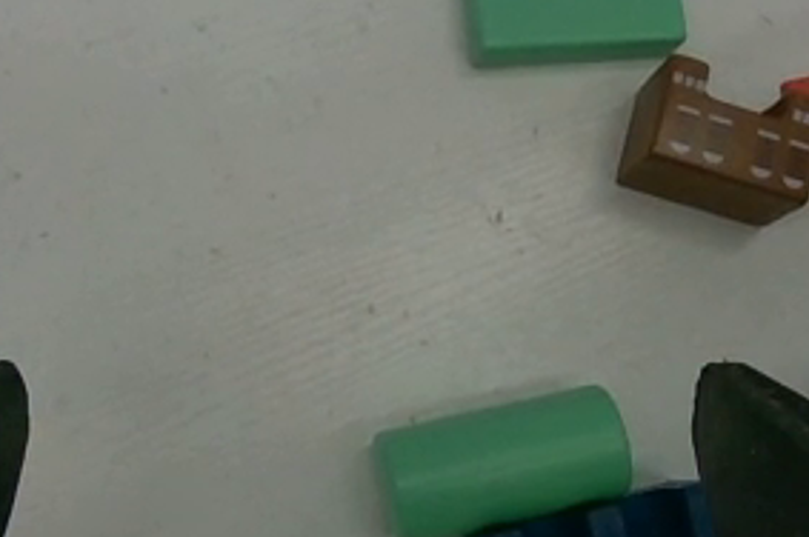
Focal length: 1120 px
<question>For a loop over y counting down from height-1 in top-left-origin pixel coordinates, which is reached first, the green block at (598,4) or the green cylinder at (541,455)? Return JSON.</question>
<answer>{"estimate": "the green cylinder"}</answer>
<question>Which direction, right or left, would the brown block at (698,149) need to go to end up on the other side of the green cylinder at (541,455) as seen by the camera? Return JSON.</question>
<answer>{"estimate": "left"}</answer>
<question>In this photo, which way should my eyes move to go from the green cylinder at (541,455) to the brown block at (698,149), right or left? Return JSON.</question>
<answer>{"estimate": "right"}</answer>
